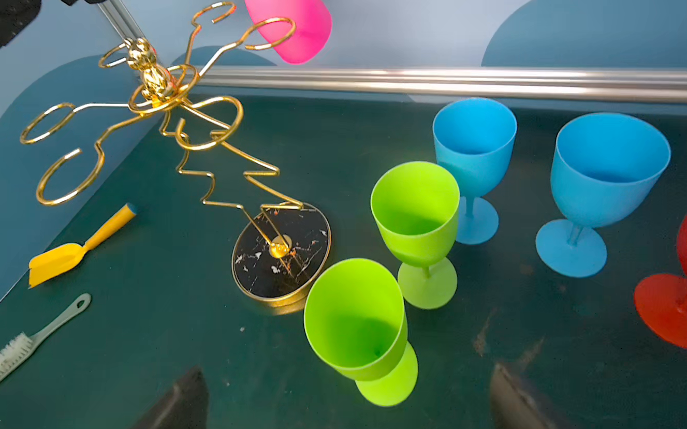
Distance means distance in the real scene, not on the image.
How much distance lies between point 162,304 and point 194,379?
526 millimetres

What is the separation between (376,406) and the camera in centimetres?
40.1

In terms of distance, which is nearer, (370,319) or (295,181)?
(370,319)

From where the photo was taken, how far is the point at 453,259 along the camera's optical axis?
0.471 metres

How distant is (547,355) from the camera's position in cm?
38.4

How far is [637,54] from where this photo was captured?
476 millimetres

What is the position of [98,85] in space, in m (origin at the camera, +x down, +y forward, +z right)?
(-0.280, 0.779, -0.564)

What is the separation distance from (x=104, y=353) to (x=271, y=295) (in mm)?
271

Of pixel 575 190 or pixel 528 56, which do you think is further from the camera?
pixel 528 56

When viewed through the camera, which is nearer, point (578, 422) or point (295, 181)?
point (578, 422)

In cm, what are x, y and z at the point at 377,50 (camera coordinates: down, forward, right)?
(-28.0, 61.0, 6.1)

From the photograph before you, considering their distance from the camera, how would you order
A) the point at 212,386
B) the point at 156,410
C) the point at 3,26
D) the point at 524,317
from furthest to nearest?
1. the point at 212,386
2. the point at 524,317
3. the point at 3,26
4. the point at 156,410

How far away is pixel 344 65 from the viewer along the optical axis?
0.661 m

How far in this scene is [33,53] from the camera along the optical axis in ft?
2.171

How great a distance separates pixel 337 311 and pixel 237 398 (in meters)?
0.206

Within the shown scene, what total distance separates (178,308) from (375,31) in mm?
527

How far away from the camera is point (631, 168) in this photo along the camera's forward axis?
0.342 metres

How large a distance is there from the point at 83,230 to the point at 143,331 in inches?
12.18

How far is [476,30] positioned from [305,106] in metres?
0.361

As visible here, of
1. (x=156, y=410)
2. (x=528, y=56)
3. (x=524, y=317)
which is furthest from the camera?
(x=528, y=56)

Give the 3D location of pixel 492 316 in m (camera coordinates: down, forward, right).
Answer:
(0.109, 0.419, 0.174)

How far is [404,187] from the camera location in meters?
0.371

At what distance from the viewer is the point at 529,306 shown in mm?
415
